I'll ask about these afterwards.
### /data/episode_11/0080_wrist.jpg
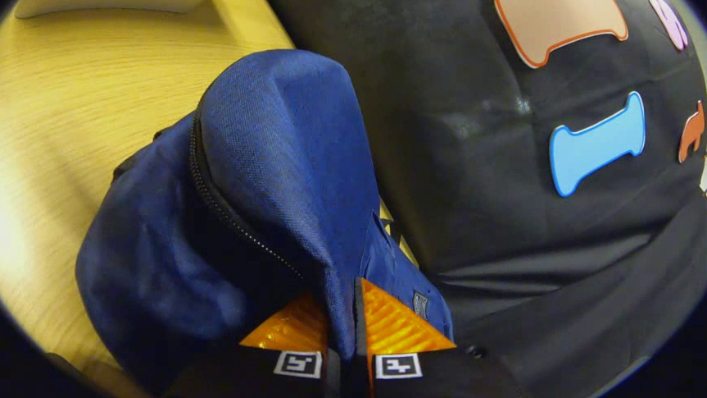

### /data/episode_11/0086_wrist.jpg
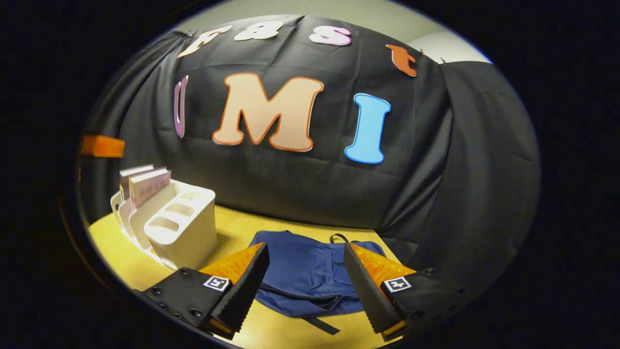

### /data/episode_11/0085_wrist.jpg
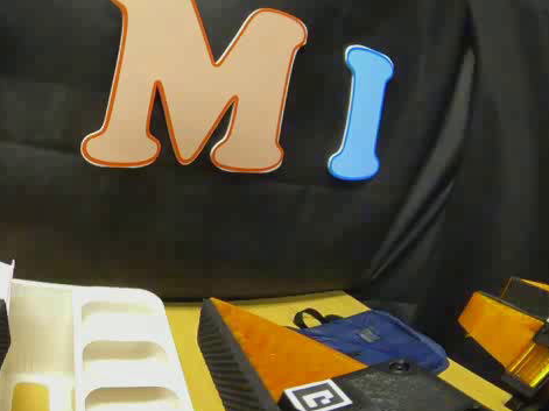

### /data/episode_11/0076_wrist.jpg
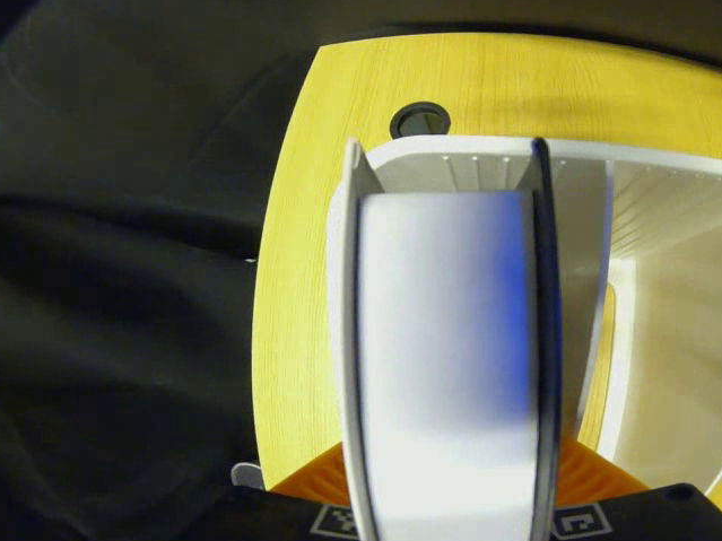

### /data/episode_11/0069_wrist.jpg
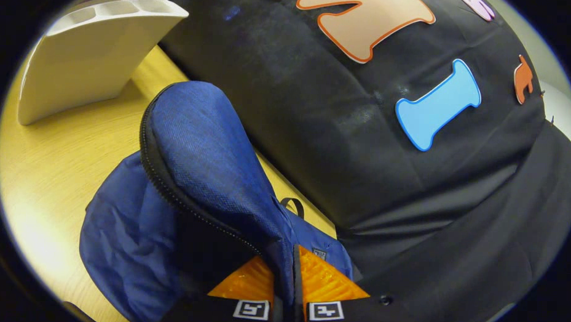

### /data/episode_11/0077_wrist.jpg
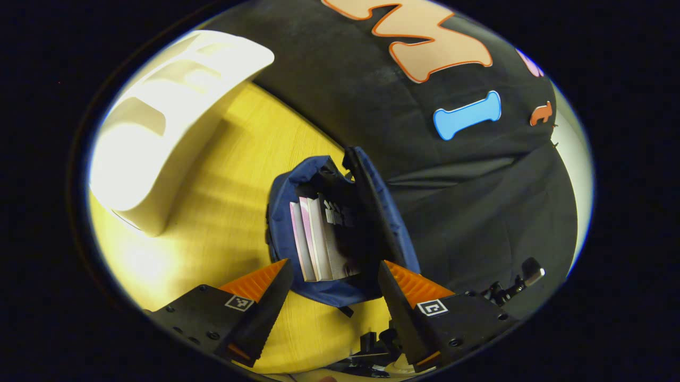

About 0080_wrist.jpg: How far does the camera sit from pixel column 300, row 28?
The range from the camera to pixel column 300, row 28 is 35.1 cm.

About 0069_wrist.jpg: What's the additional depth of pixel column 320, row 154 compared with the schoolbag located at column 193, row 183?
Taking the schoolbag located at column 193, row 183 as the reference, pixel column 320, row 154 is farther away by 36.7 cm.

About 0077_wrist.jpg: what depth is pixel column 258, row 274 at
Along the camera's viewing axis, pixel column 258, row 274 is 10.6 cm out.

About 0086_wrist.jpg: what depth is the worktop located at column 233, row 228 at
The estimated depth of the worktop located at column 233, row 228 from the camera is 47.4 cm.

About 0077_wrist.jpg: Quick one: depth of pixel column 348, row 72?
Looking through the camera, pixel column 348, row 72 is about 30.1 cm away.

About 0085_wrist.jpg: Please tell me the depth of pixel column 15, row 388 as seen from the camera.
The z-distance from the camera to pixel column 15, row 388 is 33.9 cm.

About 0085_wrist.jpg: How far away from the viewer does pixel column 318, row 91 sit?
Pixel column 318, row 91 sits 61.4 cm from the camera.

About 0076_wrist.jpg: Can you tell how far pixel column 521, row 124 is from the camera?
Seen from the camera, pixel column 521, row 124 lies at a depth of 27.2 cm.

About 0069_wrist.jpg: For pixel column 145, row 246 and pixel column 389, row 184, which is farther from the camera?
Checking pixel column 145, row 246 against pixel column 389, row 184, the farther from the camera turns out to be pixel column 389, row 184.

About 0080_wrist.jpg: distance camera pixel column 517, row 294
Pixel column 517, row 294 has a depth from the camera of 59.0 cm.

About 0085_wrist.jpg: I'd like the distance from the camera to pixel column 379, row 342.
The camera sees pixel column 379, row 342 at a depth of 61.5 cm.

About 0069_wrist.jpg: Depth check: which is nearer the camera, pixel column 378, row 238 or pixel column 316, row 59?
Of pixel column 378, row 238 and pixel column 316, row 59, the camera is closer to pixel column 316, row 59.

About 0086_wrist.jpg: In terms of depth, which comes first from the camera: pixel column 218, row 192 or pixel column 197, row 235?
Between pixel column 218, row 192 and pixel column 197, row 235, the one that comes first in depth is pixel column 197, row 235.

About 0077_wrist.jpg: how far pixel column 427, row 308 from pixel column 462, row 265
Pixel column 462, row 265 lies at a distance from pixel column 427, row 308 of about 82.3 cm.

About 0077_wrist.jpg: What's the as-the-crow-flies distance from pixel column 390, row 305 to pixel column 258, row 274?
Straight-line distance, pixel column 390, row 305 to pixel column 258, row 274: 10.1 cm.

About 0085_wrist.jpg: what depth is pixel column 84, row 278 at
From where the picture was taken, pixel column 84, row 278 is about 56.1 cm away.

